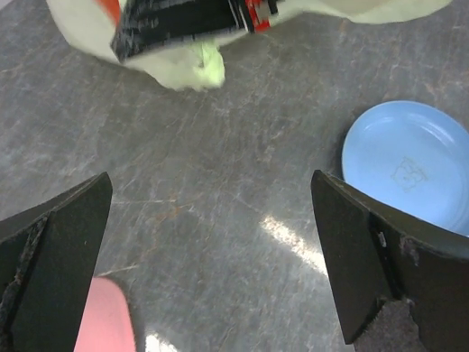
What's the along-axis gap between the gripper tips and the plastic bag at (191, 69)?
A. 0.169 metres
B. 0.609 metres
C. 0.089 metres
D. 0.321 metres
C.
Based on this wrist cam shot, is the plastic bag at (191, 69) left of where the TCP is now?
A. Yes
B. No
A.
